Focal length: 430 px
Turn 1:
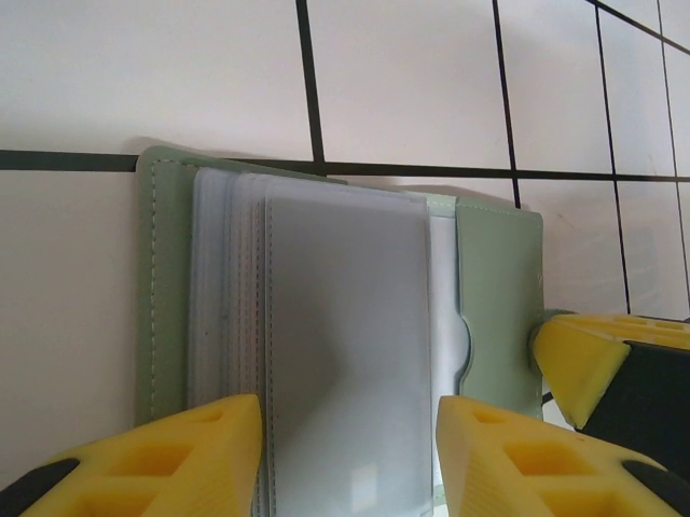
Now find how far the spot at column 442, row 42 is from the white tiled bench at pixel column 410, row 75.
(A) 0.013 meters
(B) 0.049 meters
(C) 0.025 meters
(C)

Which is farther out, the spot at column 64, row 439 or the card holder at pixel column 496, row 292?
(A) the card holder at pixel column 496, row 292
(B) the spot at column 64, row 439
(A)

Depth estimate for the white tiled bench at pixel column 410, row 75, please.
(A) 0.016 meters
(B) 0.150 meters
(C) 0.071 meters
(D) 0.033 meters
(B)

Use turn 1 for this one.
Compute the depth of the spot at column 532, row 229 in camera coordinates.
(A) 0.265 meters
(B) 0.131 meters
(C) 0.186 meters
(C)

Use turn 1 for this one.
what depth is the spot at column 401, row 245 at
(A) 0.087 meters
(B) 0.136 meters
(B)

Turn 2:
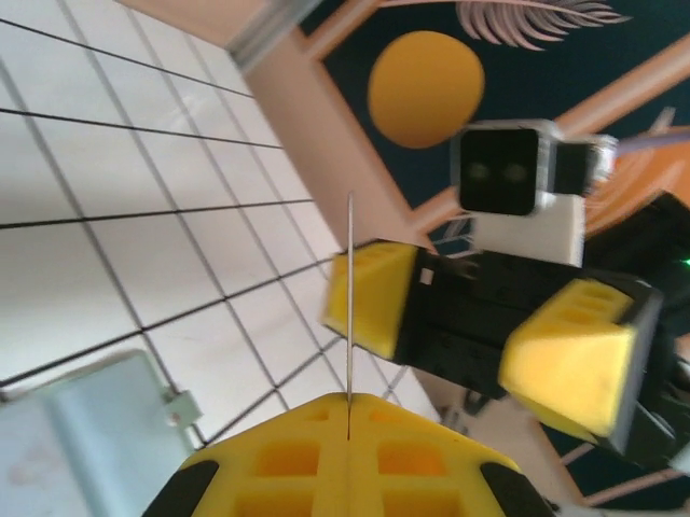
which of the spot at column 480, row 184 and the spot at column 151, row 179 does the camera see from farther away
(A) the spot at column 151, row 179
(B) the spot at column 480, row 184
(A)

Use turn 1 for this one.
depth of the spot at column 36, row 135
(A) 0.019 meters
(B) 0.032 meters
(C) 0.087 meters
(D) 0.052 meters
(C)

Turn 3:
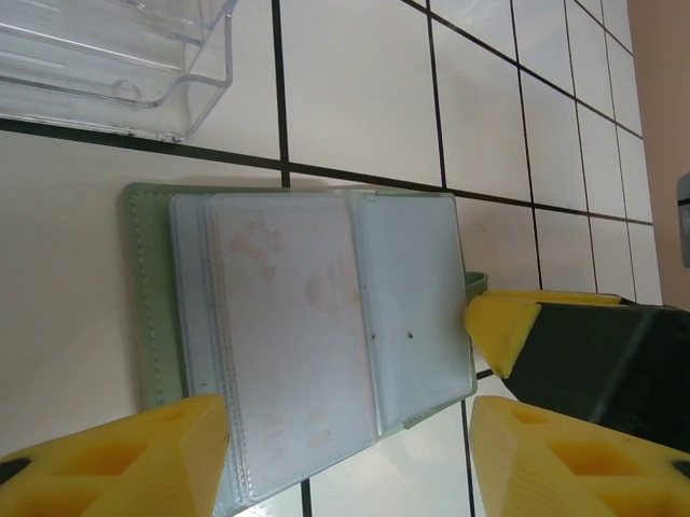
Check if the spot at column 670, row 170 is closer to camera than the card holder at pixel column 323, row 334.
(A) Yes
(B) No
(B)

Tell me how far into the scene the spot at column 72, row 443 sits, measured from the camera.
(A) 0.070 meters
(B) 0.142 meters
(A)

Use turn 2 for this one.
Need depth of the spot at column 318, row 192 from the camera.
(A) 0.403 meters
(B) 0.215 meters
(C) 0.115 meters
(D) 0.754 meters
(D)

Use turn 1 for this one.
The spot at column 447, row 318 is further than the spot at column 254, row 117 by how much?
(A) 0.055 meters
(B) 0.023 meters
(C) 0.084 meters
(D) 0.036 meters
(D)

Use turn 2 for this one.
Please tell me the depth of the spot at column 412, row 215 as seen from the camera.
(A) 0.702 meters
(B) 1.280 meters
(A)

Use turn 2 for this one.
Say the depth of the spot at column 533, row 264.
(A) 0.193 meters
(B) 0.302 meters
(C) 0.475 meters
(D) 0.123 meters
(A)

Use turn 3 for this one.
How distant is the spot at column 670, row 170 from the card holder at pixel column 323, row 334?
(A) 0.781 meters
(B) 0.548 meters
(B)

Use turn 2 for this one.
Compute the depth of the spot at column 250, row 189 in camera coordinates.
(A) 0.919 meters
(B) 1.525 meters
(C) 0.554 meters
(C)

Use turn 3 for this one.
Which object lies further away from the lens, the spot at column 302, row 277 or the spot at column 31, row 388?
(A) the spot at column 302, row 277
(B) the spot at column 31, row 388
(A)

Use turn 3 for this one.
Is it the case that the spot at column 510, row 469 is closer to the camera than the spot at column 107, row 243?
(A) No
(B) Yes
(B)

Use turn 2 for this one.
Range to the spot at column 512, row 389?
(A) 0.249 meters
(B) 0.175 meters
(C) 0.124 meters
(C)

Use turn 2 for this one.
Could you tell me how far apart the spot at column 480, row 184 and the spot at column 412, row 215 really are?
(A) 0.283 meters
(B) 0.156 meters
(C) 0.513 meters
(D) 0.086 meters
(C)

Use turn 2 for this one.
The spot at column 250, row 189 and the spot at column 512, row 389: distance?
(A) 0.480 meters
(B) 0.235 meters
(A)

